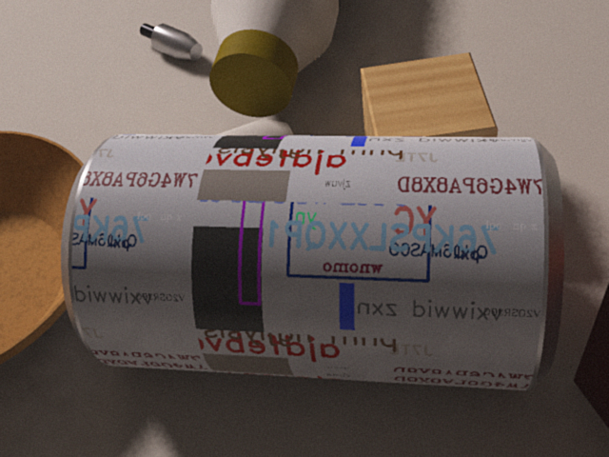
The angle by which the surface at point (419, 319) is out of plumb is 32°.
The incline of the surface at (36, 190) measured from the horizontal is 42°.
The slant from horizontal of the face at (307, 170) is 2°.
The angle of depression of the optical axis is 51°.
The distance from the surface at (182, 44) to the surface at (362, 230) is 6.6 in.
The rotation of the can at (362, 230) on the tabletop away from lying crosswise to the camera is 7°.
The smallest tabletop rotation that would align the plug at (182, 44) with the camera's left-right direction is 37°.
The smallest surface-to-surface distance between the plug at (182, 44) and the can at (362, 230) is 3.5 in.
